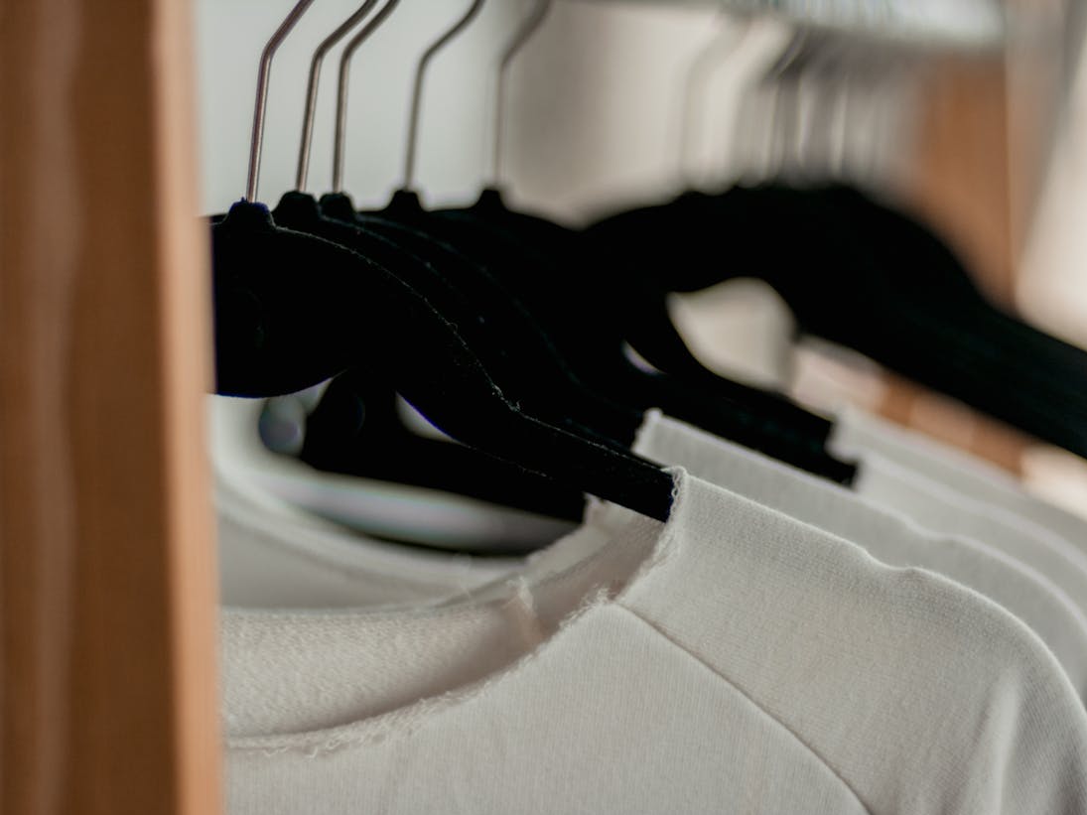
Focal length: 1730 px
Find the distance between the point at (x=306, y=565) and the black velvet hanger seen at (x=391, y=339). No need to be exact.
0.23m
Please report the distance between the lens and the white garment seen at (x=668, y=707). No need to be exact.
0.53m
How far away does the black velvet hanger seen at (x=391, y=339) sit from the point where this was shot? No need to be exact.
0.53m
